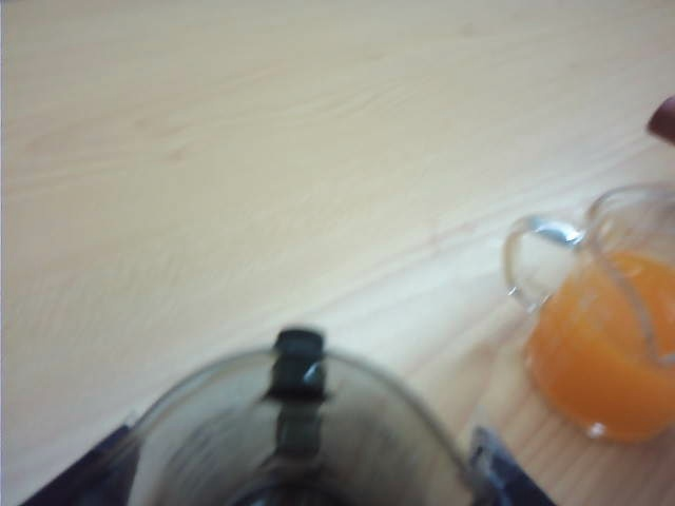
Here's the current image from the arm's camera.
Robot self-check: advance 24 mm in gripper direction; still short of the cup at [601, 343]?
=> yes
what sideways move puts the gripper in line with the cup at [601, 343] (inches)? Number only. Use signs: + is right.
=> 3.1
